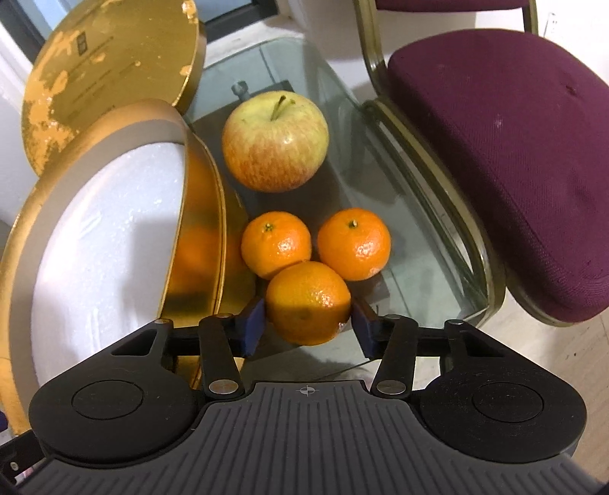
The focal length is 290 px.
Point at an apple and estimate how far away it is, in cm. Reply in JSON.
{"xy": [276, 138], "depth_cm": 16.7}
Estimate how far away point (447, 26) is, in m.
0.323
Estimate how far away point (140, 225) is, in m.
0.229
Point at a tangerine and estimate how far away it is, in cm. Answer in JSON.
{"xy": [307, 296], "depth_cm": 12.3}
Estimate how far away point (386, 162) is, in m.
0.252
